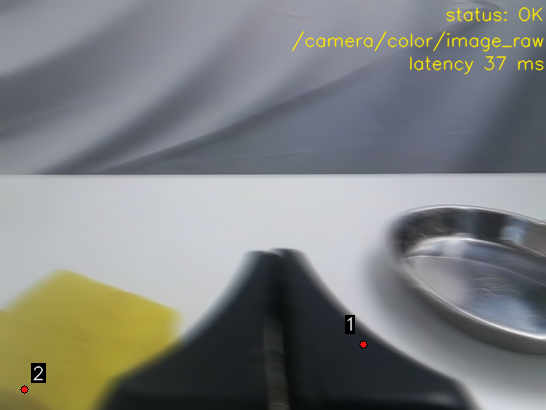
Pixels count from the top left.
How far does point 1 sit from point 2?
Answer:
My estimate is 259mm.
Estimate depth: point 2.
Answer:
Depth: 250mm.
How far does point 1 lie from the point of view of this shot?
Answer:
69mm.
